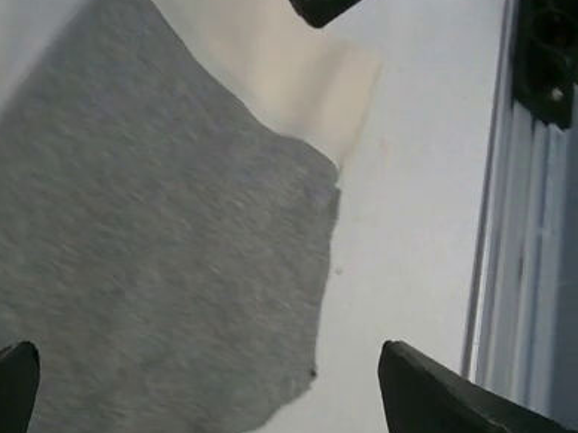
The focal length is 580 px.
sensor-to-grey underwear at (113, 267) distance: 0.22 m.
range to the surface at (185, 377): 0.23 m.
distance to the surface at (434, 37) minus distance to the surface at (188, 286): 0.15 m.
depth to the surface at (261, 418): 0.26 m.
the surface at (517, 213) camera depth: 0.43 m.
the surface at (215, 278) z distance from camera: 0.25 m.
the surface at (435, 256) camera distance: 0.36 m.
